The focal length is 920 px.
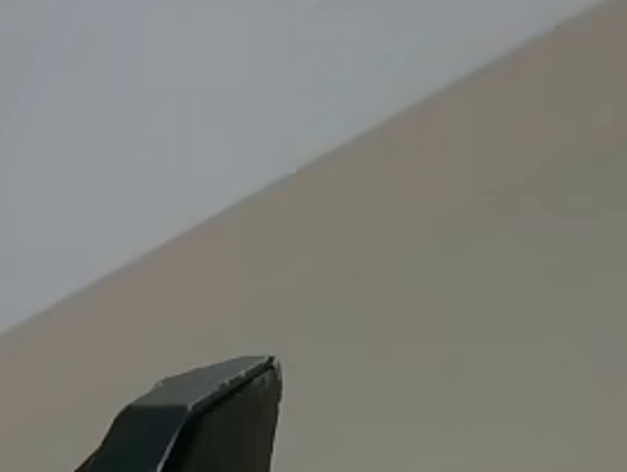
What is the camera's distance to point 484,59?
0.60 meters

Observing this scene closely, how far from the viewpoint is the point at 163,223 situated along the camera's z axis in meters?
0.71

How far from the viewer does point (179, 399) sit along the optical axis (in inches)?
3.19

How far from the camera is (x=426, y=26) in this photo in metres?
0.59

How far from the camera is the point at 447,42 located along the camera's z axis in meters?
0.60

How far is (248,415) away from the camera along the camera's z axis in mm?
91

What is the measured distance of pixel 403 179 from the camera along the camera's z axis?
518 mm
